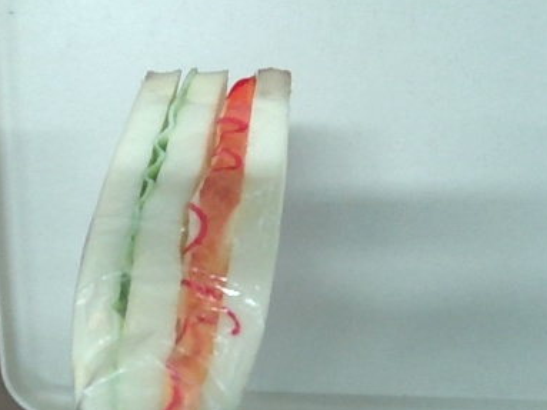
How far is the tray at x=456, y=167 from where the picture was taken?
That's 30.9 centimetres.
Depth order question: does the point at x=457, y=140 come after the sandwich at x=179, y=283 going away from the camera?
yes
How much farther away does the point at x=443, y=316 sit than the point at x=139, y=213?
My estimate is 18.7 centimetres.
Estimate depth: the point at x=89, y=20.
The depth is 28.4 centimetres.
